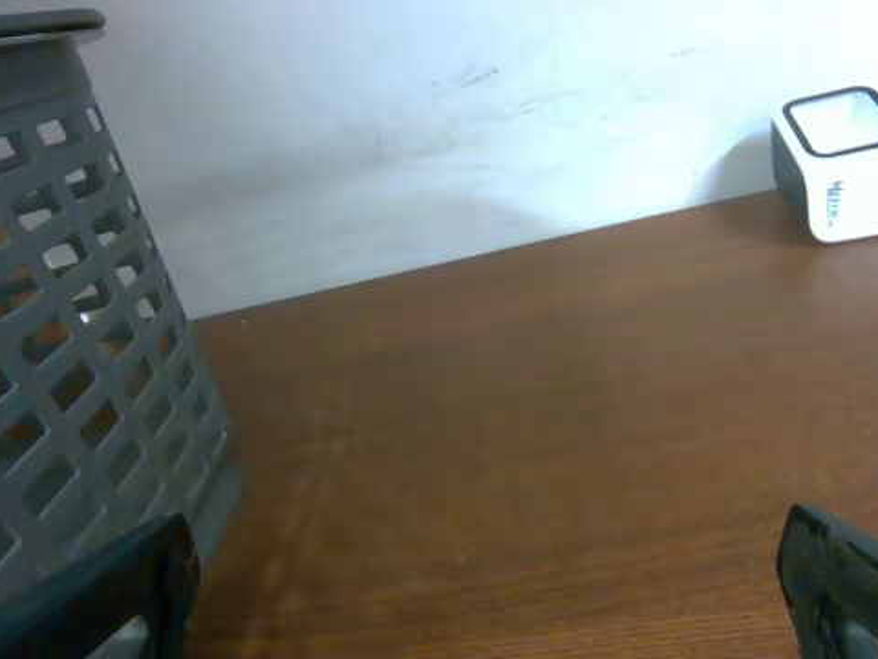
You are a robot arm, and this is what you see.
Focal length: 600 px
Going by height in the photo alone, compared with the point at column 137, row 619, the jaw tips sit higher.
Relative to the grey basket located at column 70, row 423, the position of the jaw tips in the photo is lower.
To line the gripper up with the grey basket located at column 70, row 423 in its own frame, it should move 18 cm to the left and 7 cm down.
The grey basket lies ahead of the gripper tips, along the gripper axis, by 13 cm.
